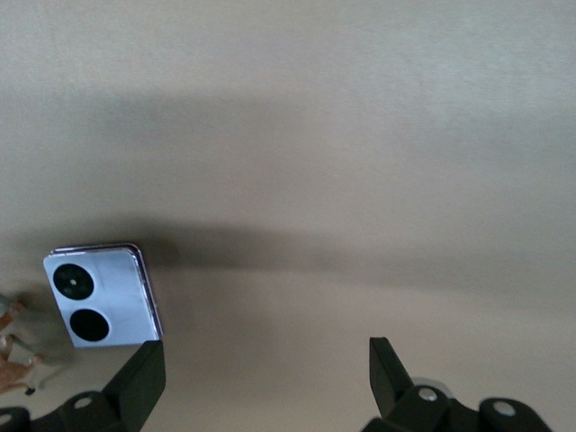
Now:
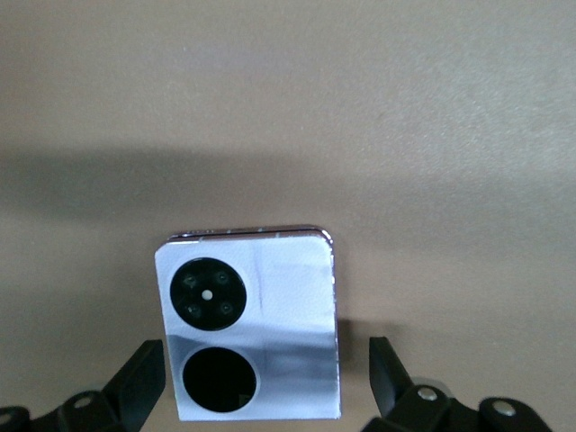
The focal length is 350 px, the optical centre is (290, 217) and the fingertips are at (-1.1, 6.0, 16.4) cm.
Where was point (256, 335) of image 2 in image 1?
[104, 301]
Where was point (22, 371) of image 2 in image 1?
out of view
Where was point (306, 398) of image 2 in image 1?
[137, 332]
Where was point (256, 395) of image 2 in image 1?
[111, 331]
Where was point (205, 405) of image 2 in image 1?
[86, 338]
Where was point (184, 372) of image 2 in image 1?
[70, 322]
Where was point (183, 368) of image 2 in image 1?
[69, 320]
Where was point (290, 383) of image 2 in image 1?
[127, 325]
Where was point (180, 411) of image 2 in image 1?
[74, 343]
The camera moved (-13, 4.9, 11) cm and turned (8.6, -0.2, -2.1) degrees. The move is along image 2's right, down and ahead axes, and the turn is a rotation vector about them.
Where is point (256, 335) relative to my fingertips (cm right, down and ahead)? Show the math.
Match in image 1: (104, 301)
Lens distortion: small
Without the rotation = (104, 301) rotated by (-8.6, 0.2, 2.1) degrees = (93, 351)
Parallax in x = 93 - 256 = -163 px
Pixels from centre = 93 - 290 = -197 px
Depth = (focal length * move right - pixels from centre * move ahead) / parallax = (350 * (-13) - (-197) * 11) / (-163) = (-4550 - (-2167)) / (-163) = -2383 / (-163) = 14.6 cm
Right of the camera = (x - centre x) * depth / focal length = (256 - 290) * 14.6 / 350 = -1.4 cm
Down from the camera = (y - centre y) * depth / focal length = (335 - 217) * 14.6 / 350 = 4.9 cm
Offset = (right, down, depth) - fingertips = (-1.4, 4.9, 14.6) - (-1.1, 6.0, 16.4) = (-0.3, -1.1, -1.8) cm
Between the fingers? maybe
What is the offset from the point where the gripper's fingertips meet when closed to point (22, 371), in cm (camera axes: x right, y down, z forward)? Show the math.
Match in image 1: out of view, so can't triangulate
Depth ~ 17.0 cm
Right of the camera ~ -13.2 cm
Down from the camera ~ 7.6 cm
Offset = (right, down, depth) - fingertips = (-13.2, 7.6, 17.0) - (-1.1, 6.0, 16.4) = (-12.1, 1.6, 0.6) cm
Between the fingers? no
